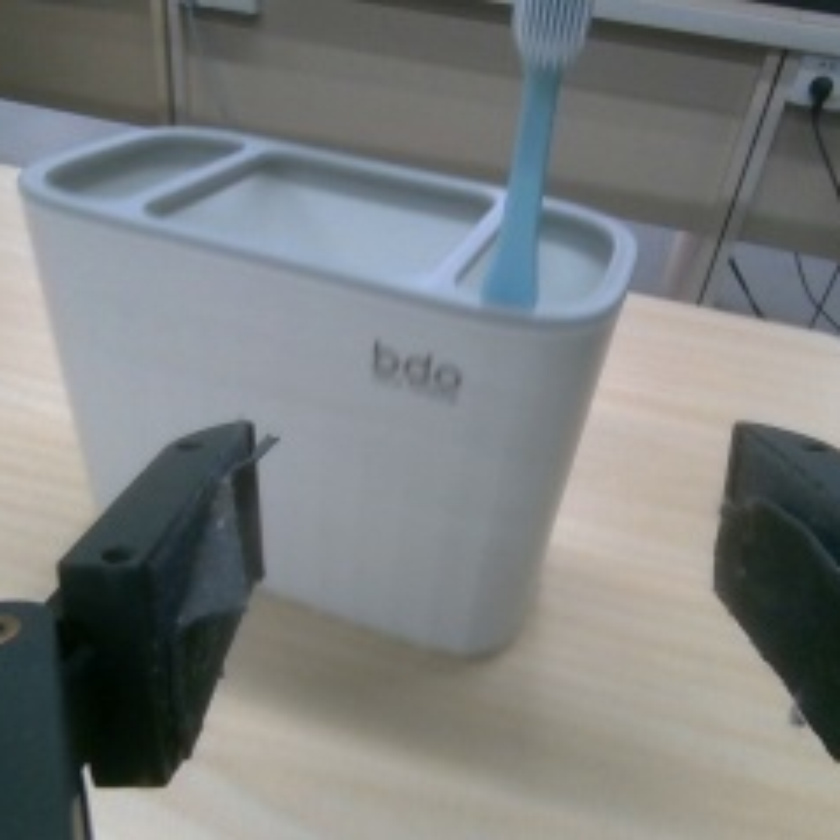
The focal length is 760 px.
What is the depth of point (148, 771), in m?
0.07
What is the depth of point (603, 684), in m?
0.22
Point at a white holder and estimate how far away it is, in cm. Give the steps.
Position in the image: (330, 435)
Edges: (46, 290), (572, 448)
Span in the image = √((572 - 46)² + (448 - 290)²) = 549 px
Actual span ≈ 13.6 cm
Depth = focal length × actual span / span in the image = 760 × 13.6 / 549 = 18.8 cm
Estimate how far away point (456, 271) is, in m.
0.17
